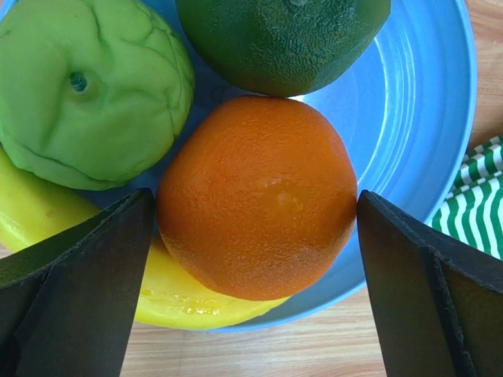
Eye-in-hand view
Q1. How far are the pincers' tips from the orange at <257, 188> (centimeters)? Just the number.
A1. 2.7

